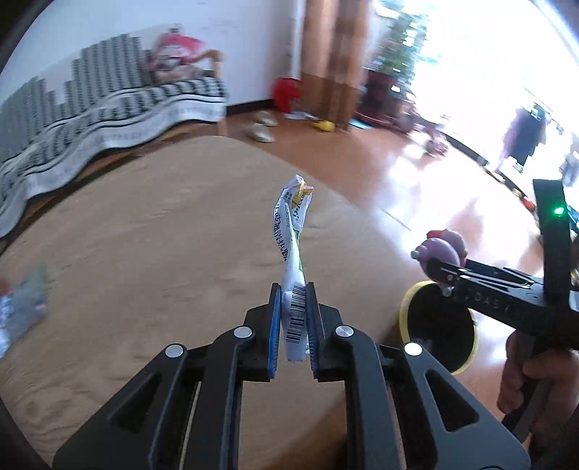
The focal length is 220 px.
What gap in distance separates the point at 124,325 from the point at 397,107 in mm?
2696

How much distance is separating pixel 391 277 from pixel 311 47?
6.925ft

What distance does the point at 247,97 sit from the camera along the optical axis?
1780 millimetres

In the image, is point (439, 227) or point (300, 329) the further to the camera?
point (439, 227)

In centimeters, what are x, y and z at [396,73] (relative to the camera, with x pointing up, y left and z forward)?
(166.0, -110.3, 165.5)

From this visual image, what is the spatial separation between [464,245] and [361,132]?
6.223ft

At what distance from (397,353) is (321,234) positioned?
21.9 centimetres

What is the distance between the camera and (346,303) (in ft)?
0.712

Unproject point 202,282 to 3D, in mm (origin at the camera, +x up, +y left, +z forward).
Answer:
(-52, 93, 217)

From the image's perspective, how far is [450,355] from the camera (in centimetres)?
40.4

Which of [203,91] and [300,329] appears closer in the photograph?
[300,329]

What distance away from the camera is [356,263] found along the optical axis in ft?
0.834

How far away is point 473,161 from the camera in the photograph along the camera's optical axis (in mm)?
2074

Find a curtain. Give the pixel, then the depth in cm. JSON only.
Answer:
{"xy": [333, 58], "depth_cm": 140.0}

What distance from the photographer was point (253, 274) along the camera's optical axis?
231 mm

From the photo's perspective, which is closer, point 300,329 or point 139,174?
point 300,329

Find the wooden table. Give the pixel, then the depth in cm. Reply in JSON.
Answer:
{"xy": [144, 235], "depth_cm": 24.9}

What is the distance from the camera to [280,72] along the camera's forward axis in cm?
179.2

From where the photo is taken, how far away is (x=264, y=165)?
38.2 cm
